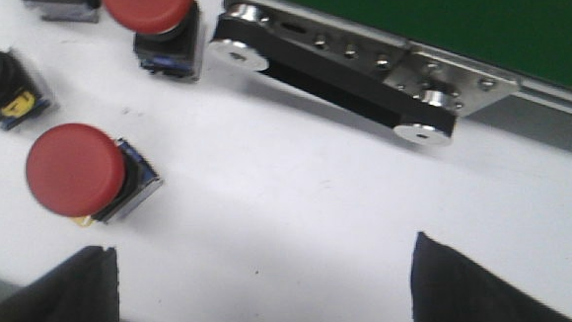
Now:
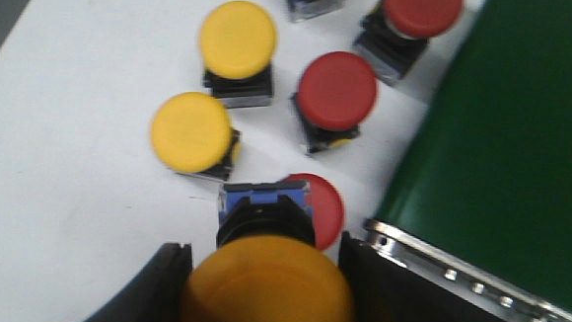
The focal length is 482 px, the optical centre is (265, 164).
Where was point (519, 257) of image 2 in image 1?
[386, 4]
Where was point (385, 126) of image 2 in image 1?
out of view
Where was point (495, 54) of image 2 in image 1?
out of view
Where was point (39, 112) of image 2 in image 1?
out of view
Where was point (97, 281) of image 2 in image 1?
out of view
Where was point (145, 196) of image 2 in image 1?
[17, 48]
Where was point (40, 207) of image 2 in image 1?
out of view
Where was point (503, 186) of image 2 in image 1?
out of view
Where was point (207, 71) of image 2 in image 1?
out of view
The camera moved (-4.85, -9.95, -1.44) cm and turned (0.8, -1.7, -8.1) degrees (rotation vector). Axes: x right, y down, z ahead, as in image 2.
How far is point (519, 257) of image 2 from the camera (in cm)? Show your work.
Match in image 1: (386, 4)
Lens distortion: small
Without the rotation = (386, 4) rotated by (-0.8, 1.7, 8.1) degrees = (422, 30)
Parallax in y = 30 − 257 = -227 px
Pixels from centre = 30 − 164 = -134 px
Depth = (focal length × move down − pixels from centre × move ahead) / parallax = (482 × (-9.95) − (-134) × (-1.44)) / (-227) = (-4795.9 − 192.96) / (-227) = -4988.86 / (-227) = 22.0 cm
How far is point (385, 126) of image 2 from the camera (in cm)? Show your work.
Match in image 1: out of view, so can't triangulate
Estimated depth ≈ 29.9 cm
